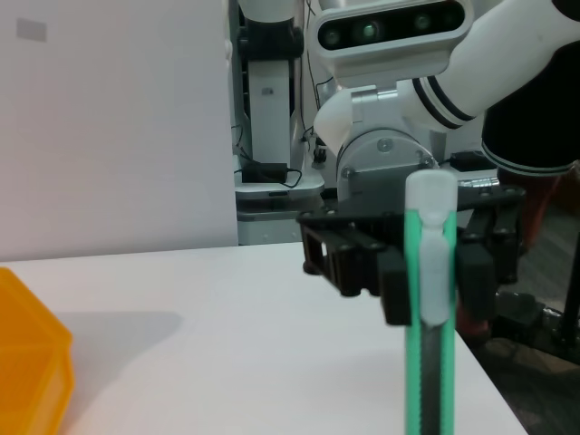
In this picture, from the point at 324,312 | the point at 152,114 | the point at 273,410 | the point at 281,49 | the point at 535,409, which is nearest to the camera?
the point at 273,410

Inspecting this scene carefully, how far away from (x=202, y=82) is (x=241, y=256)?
0.208 meters

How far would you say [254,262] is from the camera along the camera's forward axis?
2.121 feet

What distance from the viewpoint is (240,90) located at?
2420 mm

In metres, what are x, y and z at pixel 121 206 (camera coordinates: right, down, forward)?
(-0.197, -0.016, 0.673)

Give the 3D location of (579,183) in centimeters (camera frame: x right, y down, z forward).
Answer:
(139.7, -17.1, 263.8)

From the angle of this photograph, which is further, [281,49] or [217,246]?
[281,49]

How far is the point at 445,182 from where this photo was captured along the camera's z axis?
0.589 feet

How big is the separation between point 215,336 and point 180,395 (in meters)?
0.080

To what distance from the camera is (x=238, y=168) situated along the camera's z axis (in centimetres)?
252.3

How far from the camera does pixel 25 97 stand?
0.611 m

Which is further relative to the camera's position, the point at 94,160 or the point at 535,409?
the point at 535,409

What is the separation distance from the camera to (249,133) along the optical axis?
2502 millimetres

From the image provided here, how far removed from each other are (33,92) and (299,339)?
1.296 ft

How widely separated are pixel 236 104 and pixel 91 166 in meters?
1.844

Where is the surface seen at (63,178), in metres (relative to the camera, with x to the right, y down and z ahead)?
(-0.257, -0.049, 0.650)

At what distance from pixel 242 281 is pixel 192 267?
2.73 inches

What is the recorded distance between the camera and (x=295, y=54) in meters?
2.272

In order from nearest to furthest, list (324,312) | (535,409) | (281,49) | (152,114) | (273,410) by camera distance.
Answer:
1. (273,410)
2. (324,312)
3. (152,114)
4. (535,409)
5. (281,49)

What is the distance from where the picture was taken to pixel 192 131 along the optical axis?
64.9 cm

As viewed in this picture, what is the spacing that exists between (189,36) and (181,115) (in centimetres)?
8.8

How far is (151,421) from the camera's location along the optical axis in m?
0.414

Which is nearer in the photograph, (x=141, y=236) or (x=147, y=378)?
(x=147, y=378)
